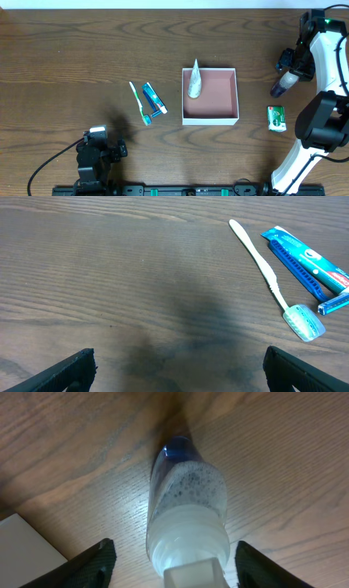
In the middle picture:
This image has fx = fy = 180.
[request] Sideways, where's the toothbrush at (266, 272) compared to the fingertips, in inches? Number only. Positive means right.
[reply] +4.5
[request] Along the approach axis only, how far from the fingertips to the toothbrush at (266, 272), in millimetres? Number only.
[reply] 141
